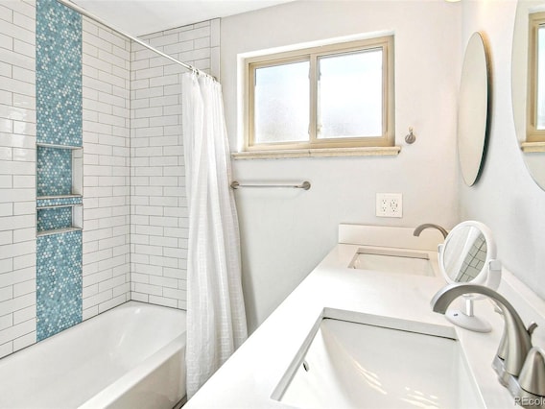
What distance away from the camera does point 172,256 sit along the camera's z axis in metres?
2.35

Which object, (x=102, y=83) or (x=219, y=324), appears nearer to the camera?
(x=219, y=324)

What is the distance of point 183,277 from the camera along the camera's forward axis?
7.61 feet

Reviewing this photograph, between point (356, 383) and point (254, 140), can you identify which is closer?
point (356, 383)

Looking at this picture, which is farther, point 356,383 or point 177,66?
point 177,66

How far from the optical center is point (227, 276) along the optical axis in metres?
1.93

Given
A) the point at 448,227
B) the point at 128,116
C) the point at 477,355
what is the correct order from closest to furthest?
the point at 477,355 < the point at 448,227 < the point at 128,116

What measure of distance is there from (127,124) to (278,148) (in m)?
1.24

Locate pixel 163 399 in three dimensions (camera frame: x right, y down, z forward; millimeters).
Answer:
(-580, 1038, 1677)

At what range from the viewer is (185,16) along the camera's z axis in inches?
83.1

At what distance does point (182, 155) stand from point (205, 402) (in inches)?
76.8

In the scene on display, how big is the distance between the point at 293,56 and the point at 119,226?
5.71 ft

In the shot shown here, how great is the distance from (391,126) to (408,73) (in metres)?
0.28

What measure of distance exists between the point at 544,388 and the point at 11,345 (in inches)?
88.5

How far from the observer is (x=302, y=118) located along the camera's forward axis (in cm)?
202

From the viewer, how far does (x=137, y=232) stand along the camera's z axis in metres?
2.45

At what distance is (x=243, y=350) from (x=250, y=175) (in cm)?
147

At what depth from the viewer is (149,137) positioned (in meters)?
2.37

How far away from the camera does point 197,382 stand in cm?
173

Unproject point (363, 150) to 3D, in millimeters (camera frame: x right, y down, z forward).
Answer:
(494, -296, 1734)

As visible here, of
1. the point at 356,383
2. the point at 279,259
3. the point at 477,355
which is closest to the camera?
the point at 477,355

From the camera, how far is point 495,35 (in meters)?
1.03

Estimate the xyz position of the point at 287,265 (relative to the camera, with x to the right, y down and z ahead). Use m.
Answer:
(0.09, 0.38, 1.99)
